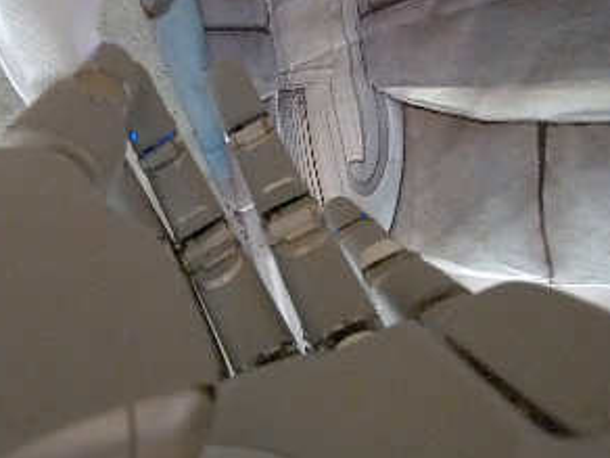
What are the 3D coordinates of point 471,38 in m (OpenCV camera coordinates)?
(0.144, -0.159, 0.482)

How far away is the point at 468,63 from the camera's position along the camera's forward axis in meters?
0.489

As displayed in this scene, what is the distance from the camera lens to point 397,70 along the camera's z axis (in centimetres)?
55.0

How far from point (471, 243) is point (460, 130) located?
0.105 metres

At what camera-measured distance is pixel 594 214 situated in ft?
1.430

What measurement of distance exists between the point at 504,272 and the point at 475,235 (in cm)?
4.2

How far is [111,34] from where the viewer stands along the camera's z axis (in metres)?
0.729

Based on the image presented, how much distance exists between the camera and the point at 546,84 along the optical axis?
436mm

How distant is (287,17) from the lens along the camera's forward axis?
0.662 m

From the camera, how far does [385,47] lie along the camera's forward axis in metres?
0.550

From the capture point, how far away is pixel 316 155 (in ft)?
2.285

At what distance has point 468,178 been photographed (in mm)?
516

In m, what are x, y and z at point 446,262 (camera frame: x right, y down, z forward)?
(0.146, 0.035, 0.562)

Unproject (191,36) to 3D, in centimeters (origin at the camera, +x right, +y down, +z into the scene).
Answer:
(-19.0, -29.0, 75.3)
